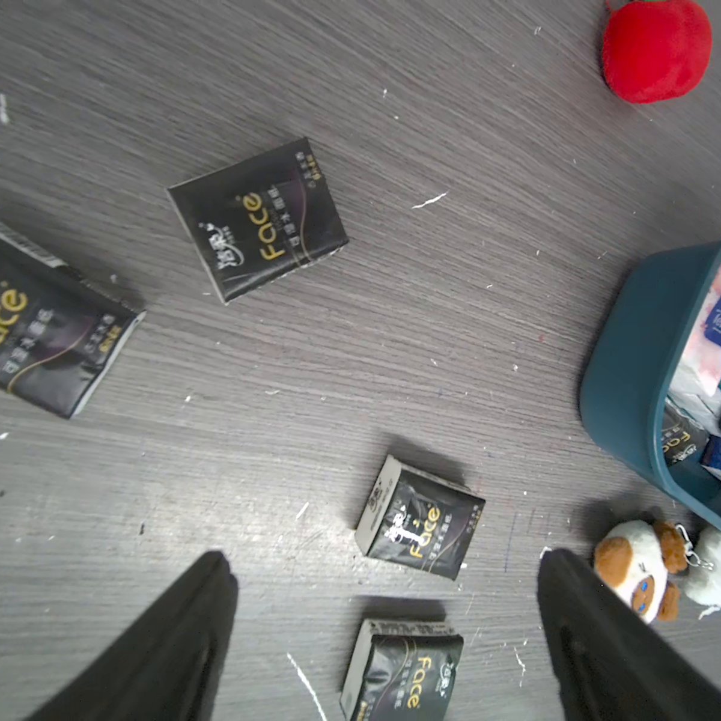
> i need the depth for the red plush apple
approximately 23.8 cm
> how much do we translate the arm in the plane normal to the approach direction to target the red plush apple
right by 16.7 cm, up by 13.6 cm
